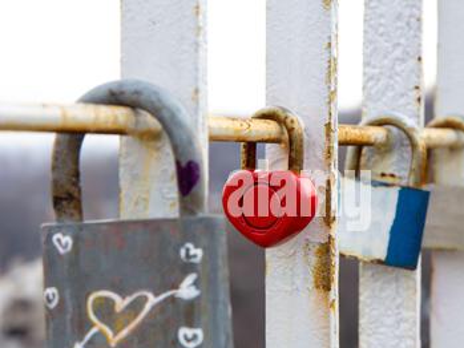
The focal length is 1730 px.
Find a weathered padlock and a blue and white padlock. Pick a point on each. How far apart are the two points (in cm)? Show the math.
Weathered padlock: pixel (137, 279), depth ~ 67.6 cm
Blue and white padlock: pixel (384, 207), depth ~ 97.4 cm
Offset across the image ~ 11.5 cm
Depth offset = 97.4 - 67.6 = 29.8 cm
Straight-line distance = sqrt(offset across the image**2 + depth offset**2) = sqrt(11.5**2 + 29.8**2) = 31.9 cm
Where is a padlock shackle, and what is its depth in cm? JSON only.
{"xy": [170, 126], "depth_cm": 70.3}
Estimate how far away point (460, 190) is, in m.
1.094
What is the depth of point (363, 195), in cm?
97.9
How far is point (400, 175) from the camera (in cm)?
99.4
